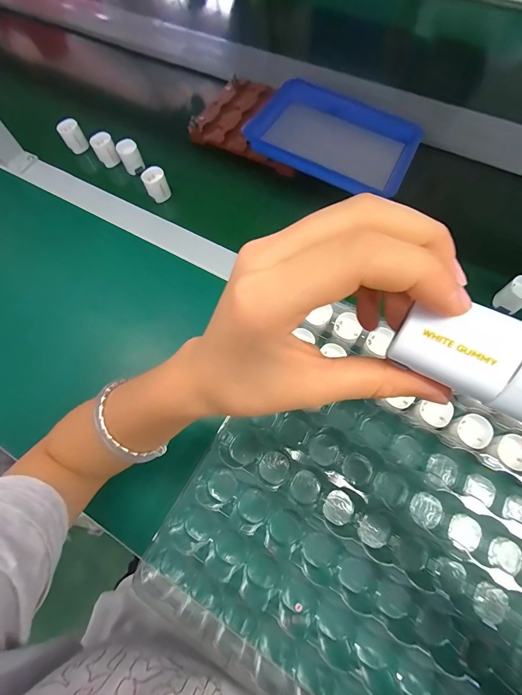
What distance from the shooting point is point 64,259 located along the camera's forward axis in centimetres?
64.4

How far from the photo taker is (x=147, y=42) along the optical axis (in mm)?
1369

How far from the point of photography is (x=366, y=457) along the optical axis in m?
0.333

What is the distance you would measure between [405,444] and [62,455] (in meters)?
0.315

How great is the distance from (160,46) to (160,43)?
0.58 inches

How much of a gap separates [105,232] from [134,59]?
4.368 ft

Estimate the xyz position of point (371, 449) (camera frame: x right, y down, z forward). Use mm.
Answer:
(111, 104, 334)

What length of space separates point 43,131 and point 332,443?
2.017 feet

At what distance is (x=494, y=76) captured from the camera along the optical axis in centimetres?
97.8

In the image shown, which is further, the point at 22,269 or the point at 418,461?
the point at 22,269

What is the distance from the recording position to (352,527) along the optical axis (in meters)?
0.312

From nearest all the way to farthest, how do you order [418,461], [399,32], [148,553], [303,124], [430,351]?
[430,351]
[148,553]
[418,461]
[303,124]
[399,32]

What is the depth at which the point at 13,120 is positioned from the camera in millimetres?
486

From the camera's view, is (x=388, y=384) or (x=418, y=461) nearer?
(x=388, y=384)

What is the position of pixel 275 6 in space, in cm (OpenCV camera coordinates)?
(3.6, -85.2, 82.4)

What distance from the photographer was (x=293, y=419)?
0.347m

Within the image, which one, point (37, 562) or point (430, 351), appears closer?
point (430, 351)

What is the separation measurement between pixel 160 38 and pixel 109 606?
6.074 feet

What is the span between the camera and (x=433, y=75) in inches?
38.51

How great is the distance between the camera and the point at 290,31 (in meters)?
0.880

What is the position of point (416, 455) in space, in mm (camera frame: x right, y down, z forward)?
(151, 105, 322)

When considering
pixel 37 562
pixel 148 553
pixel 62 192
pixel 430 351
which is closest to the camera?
pixel 430 351

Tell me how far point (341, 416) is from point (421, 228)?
262 mm
